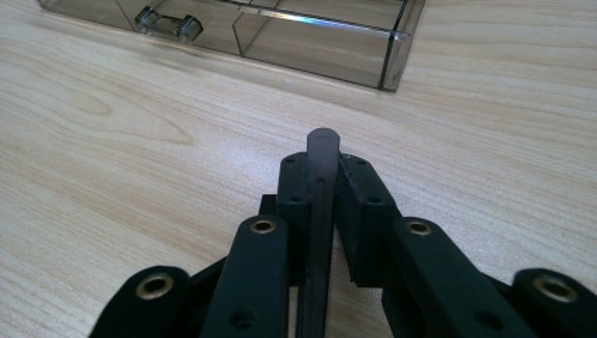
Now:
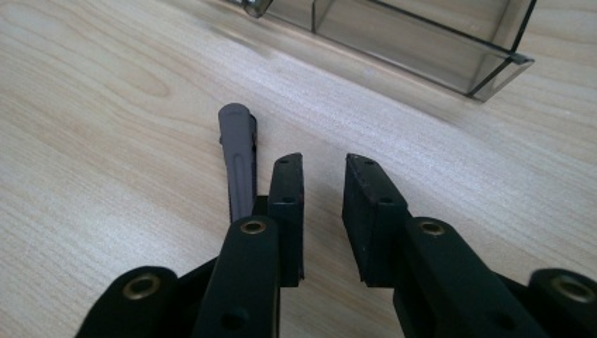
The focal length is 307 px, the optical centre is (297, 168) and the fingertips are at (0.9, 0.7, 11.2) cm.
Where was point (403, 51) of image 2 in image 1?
[319, 61]
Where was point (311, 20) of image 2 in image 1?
[238, 47]
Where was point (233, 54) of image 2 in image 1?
[171, 78]
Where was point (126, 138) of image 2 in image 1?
[62, 151]
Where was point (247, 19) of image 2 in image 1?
[186, 52]
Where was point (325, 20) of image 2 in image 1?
[252, 46]
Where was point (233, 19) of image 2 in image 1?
[174, 53]
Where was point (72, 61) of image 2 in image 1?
[28, 95]
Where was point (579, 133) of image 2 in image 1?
[485, 108]
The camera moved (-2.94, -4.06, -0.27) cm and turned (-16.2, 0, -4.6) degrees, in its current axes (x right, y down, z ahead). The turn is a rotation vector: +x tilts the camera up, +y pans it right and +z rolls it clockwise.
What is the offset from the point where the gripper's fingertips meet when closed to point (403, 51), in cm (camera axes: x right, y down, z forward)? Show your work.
In image 1: (319, 61)
Lens distortion: small
Corrected for the turn = (319, 61) rotated by (16.2, 0, 4.6) degrees = (336, -48)
Parallax in y = -48 - 51 = -99 px
Pixels from centre = -48 - 168 = -216 px
Depth = (focal length * move down - pixels from centre * move ahead) / parallax = (307 * (-4.06) - (-216) * (-0.27)) / (-99) = (-1246.42 - 58.32) / (-99) = -1304.74 / (-99) = 13.2 cm
Right of the camera = (x - centre x) * depth / focal length = (403 - 297) * 13.2 / 307 = 4.6 cm
Down from the camera = (y - centre y) * depth / focal length = (51 - 168) * 13.2 / 307 = -5.0 cm
From the fingertips = (right, down, depth) - fingertips = (4.6, -5.0, 13.2) - (0.9, 0.7, 11.2) = (3.7, -5.7, 2.0) cm
Between the fingers? no
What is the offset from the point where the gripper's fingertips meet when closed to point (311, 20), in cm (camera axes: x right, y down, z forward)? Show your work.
In image 1: (238, 47)
Lens distortion: small
Corrected for the turn = (238, 47) rotated by (16.2, 0, 4.6) degrees = (243, -75)
Parallax in y = -75 - 20 = -95 px
Pixels from centre = -75 - 168 = -243 px
Depth = (focal length * move down - pixels from centre * move ahead) / parallax = (307 * (-4.06) - (-243) * (-0.27)) / (-95) = (-1246.42 - 65.61) / (-95) = -1312.03 / (-95) = 13.8 cm
Right of the camera = (x - centre x) * depth / focal length = (311 - 297) * 13.8 / 307 = 0.6 cm
Down from the camera = (y - centre y) * depth / focal length = (20 - 168) * 13.8 / 307 = -6.7 cm
From the fingertips = (right, down, depth) - fingertips = (0.6, -6.7, 13.8) - (0.9, 0.7, 11.2) = (-0.3, -7.4, 2.6) cm
Between the fingers? no
